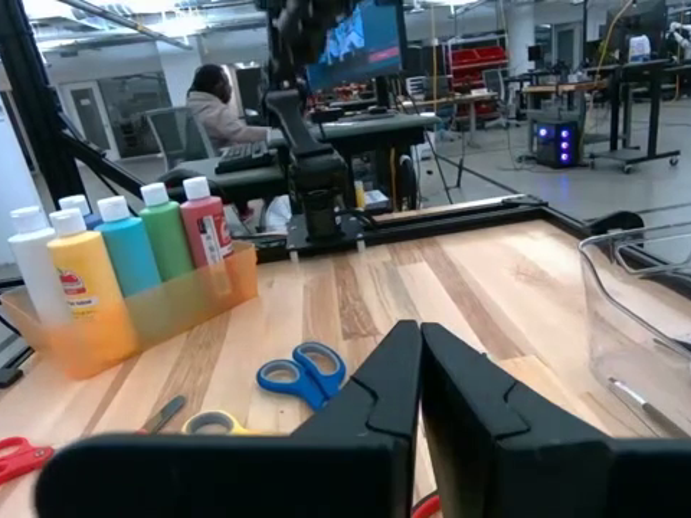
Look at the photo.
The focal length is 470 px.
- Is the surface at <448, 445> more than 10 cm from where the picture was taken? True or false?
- false
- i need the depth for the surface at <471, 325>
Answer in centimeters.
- 47.3 cm
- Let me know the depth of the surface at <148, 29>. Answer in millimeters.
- 4303 mm
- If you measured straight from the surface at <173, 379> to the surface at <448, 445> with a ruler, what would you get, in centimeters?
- 44.0 cm
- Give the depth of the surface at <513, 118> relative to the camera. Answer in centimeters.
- 490.6 cm
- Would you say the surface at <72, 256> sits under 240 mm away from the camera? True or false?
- false
